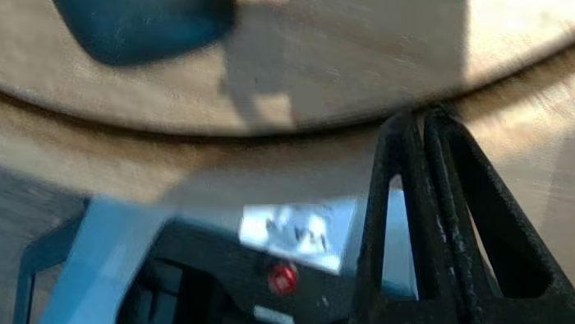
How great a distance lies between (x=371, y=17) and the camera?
136mm

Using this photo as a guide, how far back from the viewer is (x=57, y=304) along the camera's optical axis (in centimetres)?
64.6

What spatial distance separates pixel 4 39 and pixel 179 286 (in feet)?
1.67

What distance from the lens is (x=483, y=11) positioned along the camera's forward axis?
5.02 inches

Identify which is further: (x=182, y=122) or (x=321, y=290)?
(x=321, y=290)

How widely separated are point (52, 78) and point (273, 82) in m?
0.07

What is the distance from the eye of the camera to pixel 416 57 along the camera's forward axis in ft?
0.44

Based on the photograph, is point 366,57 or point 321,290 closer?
point 366,57

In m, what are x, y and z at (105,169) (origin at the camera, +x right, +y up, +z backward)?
(-0.052, -0.002, -0.156)

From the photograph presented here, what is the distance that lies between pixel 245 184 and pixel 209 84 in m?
0.03

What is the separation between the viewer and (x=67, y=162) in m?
0.16

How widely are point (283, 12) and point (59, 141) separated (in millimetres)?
76

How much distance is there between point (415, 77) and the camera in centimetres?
13.7

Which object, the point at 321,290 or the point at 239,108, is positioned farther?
the point at 321,290

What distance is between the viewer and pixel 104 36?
0.497 ft

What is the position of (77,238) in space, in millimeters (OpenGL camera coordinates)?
(-236, -85, -624)

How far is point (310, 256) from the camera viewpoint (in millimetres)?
538

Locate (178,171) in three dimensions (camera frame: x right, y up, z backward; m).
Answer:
(-0.031, -0.002, -0.154)

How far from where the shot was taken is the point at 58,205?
88.0 centimetres

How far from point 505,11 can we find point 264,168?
7.6cm
